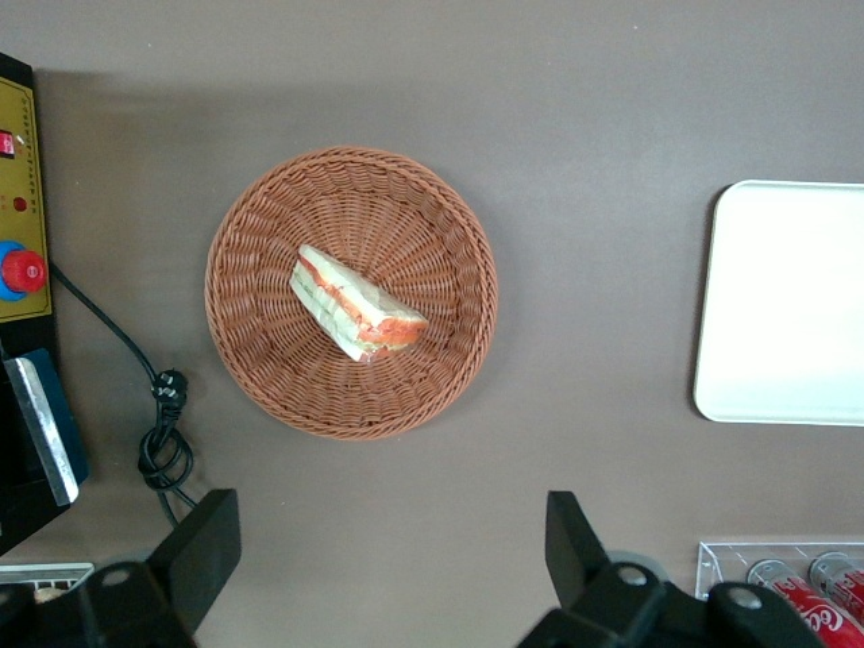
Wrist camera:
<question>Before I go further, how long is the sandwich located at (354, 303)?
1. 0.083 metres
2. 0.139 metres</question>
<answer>2</answer>
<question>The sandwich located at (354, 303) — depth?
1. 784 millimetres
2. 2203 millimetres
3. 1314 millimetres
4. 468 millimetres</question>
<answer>4</answer>
